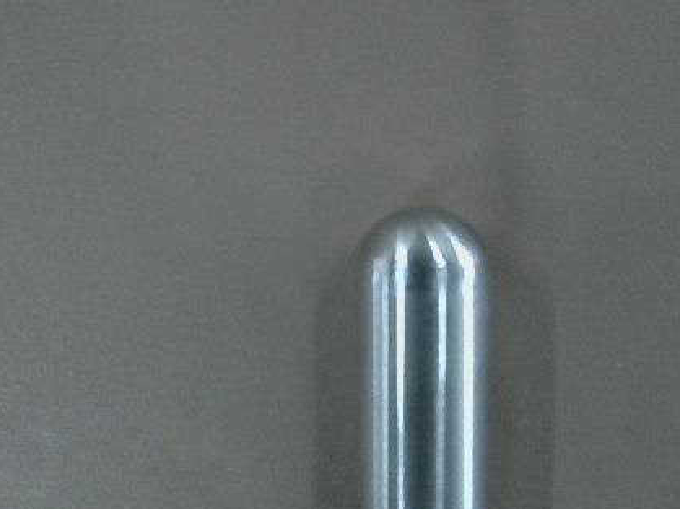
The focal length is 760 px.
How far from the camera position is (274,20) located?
0.484 feet

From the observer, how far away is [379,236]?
5.98 inches

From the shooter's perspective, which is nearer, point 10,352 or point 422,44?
point 422,44

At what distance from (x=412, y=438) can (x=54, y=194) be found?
0.089 m

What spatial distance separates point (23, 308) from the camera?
165 millimetres

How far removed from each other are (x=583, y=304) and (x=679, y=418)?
3.2 cm

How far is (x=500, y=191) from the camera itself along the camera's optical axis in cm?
15.0

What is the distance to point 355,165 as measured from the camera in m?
0.152

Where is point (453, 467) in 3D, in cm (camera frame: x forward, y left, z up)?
(15.2, -2.3, -4.3)

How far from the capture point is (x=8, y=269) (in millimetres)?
164

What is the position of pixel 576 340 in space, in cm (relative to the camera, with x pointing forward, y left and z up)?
(15.4, -4.9, -1.8)

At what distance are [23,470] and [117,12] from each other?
103 mm

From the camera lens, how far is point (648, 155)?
0.477 ft

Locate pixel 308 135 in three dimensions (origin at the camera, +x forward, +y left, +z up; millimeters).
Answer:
(151, 6, 24)

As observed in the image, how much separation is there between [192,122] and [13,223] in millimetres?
45

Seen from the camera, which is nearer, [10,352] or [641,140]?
[641,140]

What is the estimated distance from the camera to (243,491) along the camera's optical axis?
0.553 feet

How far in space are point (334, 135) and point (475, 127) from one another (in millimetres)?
28

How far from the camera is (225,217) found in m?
0.157

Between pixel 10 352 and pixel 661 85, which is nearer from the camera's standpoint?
pixel 661 85
